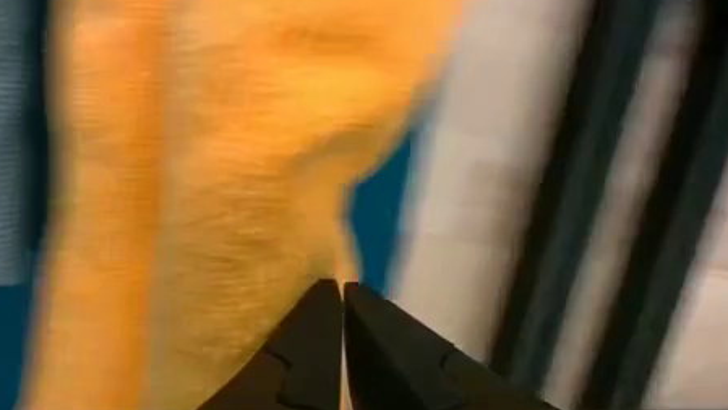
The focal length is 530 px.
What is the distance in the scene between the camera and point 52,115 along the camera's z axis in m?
0.15

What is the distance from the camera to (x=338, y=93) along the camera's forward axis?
137 mm

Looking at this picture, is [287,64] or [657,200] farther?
[657,200]

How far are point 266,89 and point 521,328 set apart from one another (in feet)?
0.54

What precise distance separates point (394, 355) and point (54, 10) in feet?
0.46

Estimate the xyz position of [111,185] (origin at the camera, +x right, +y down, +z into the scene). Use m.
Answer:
(-0.066, -0.005, 0.130)

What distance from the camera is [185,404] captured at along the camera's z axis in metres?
0.13

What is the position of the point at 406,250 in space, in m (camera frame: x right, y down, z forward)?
(0.016, 0.018, 0.213)

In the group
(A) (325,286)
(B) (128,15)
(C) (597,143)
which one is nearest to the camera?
(A) (325,286)

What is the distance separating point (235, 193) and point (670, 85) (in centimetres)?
20.0

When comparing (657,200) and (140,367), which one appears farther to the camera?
(657,200)

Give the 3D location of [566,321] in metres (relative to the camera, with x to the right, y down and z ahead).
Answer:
(0.090, 0.052, 0.244)

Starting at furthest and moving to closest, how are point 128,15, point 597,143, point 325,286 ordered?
point 597,143, point 128,15, point 325,286

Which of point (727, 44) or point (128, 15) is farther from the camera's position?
point (727, 44)

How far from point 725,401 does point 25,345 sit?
13.10 inches

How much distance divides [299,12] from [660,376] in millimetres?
248

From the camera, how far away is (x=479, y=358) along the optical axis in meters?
0.24

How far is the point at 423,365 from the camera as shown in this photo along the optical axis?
7.1 centimetres

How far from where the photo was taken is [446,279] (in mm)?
225

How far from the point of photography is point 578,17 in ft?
0.70

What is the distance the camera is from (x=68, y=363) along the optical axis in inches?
5.14

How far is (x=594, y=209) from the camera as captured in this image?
0.23 m

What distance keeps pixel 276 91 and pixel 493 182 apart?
4.78 inches
